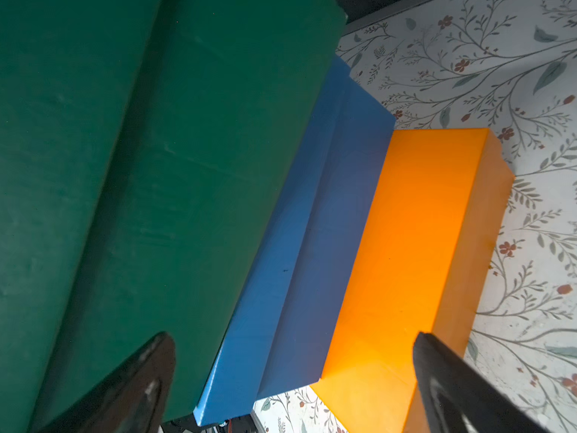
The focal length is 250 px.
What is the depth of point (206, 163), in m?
0.13
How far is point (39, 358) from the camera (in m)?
0.10
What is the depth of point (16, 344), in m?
0.10
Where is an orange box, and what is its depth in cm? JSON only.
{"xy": [446, 176], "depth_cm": 19.6}
